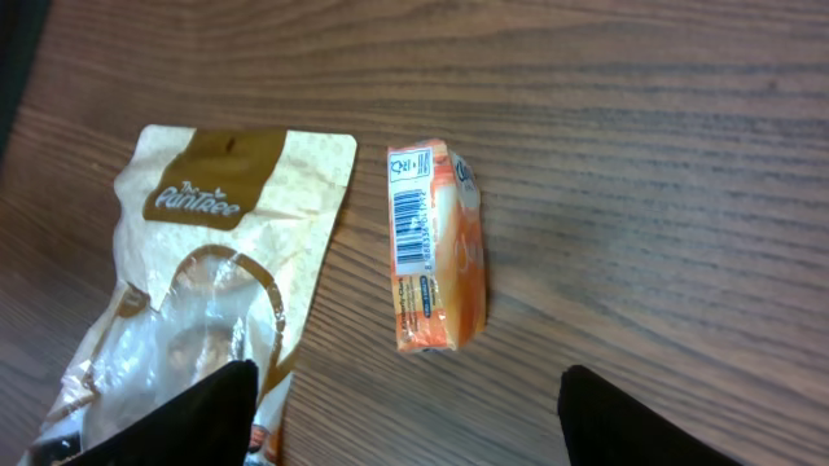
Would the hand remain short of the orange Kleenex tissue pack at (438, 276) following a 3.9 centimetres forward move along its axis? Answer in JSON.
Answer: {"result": true}
